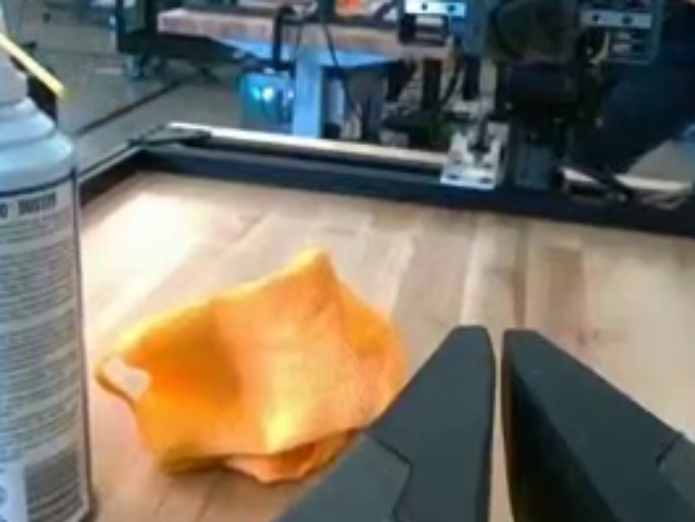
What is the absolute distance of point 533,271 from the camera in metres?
0.659

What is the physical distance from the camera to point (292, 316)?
395 millimetres

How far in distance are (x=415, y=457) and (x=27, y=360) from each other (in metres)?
0.272

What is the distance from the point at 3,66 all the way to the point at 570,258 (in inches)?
19.75

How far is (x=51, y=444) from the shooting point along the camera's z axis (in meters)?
0.334

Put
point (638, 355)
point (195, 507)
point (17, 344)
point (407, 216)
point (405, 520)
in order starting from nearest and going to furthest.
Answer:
point (405, 520) → point (17, 344) → point (195, 507) → point (638, 355) → point (407, 216)

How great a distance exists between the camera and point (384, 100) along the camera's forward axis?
2.797m

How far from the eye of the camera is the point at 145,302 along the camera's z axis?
57.5 centimetres

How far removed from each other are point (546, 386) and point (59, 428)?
285 millimetres

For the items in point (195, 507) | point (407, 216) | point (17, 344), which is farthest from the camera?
point (407, 216)

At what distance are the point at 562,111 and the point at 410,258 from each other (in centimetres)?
19.4

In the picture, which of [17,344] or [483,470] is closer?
[483,470]

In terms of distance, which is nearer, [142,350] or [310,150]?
[142,350]

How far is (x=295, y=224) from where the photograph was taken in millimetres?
731

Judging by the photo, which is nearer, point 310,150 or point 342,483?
point 342,483

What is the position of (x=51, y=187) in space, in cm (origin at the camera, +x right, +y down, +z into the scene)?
(-10.1, -2.6, 30.0)

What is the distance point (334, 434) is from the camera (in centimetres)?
39.6

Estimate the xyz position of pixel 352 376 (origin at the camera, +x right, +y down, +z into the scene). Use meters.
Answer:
(0.003, 0.053, 0.402)

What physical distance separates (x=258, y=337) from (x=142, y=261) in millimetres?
274

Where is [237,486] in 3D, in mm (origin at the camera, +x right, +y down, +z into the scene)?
(-49, 103, 401)

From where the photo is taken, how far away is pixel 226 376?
395 millimetres

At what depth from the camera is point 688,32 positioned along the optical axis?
7.778 feet
